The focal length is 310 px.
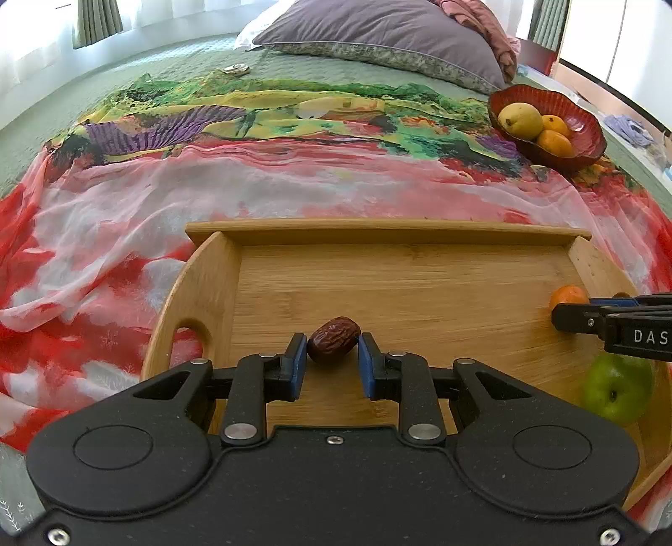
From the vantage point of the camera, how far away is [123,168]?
27.8cm

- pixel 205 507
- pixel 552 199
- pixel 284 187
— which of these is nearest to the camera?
pixel 205 507

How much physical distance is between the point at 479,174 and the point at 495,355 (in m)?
0.23

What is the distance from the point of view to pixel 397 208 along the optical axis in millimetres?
274

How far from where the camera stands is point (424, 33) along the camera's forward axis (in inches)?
23.18

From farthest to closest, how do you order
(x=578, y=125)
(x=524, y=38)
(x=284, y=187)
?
(x=524, y=38)
(x=578, y=125)
(x=284, y=187)

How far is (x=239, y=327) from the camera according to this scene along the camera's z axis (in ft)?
0.59

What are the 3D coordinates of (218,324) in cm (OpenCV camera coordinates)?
(-6.8, 3.5, 17.3)

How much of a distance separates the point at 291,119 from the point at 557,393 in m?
0.40

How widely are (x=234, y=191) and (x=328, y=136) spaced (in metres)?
0.15

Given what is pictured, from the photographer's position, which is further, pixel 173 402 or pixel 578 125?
pixel 578 125

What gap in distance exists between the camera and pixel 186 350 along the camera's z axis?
164 mm

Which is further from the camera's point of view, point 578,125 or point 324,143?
point 578,125

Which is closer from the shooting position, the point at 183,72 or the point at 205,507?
the point at 205,507

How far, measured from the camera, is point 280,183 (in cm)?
27.7

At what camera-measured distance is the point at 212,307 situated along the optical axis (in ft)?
0.57

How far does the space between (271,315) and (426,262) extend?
0.379ft

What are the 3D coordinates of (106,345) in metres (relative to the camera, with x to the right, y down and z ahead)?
(-0.148, 0.053, 0.159)

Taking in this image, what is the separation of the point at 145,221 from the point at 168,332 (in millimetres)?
129

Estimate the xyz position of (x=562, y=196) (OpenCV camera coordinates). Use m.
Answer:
(0.281, -0.084, 0.306)

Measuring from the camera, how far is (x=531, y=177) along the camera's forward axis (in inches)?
12.97

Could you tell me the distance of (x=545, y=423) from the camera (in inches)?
2.09

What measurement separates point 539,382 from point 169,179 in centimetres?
35.1
